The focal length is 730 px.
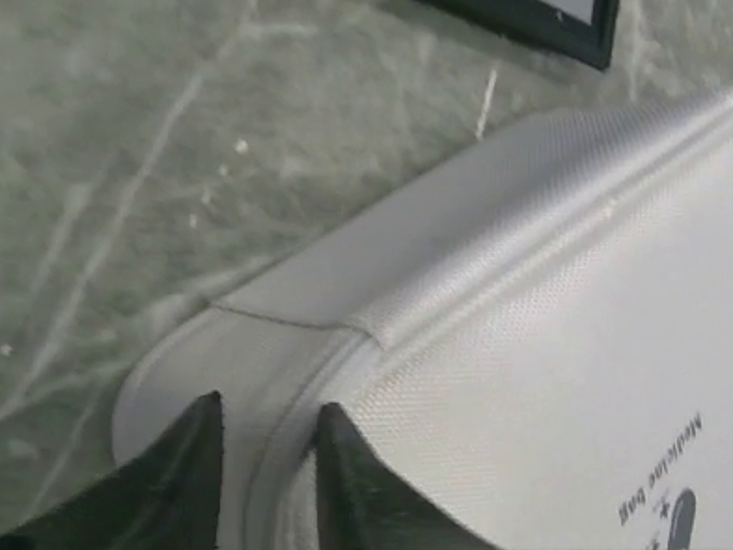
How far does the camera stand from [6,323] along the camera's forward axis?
192 mm

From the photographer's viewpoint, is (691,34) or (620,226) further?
(691,34)

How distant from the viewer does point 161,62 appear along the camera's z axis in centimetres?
21.6

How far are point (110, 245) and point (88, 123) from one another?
3.5cm

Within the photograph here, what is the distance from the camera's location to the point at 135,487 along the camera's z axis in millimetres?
96

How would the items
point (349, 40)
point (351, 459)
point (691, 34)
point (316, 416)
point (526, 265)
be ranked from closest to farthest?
point (351, 459)
point (316, 416)
point (526, 265)
point (349, 40)
point (691, 34)

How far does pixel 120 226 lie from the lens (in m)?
0.211

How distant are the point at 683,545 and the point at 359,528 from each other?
0.637 ft

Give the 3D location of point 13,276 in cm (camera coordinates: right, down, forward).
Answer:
(-9.7, 0.0, 19.3)

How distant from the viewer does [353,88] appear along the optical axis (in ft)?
0.853

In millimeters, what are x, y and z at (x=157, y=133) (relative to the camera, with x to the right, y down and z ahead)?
(-62, -42, 217)

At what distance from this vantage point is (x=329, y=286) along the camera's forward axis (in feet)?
0.644

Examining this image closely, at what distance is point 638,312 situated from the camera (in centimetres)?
21.6

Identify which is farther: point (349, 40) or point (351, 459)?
point (349, 40)

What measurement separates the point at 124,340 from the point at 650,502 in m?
0.167

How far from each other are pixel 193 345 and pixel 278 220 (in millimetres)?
59

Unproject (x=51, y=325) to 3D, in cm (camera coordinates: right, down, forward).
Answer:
(-9.0, 1.4, 20.0)

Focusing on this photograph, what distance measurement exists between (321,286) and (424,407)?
0.049m

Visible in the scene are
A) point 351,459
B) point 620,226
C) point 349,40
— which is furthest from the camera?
point 349,40

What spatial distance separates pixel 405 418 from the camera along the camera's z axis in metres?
0.163

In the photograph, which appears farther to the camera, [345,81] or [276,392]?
[345,81]

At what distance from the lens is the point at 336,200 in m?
0.259

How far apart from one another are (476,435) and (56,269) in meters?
0.123
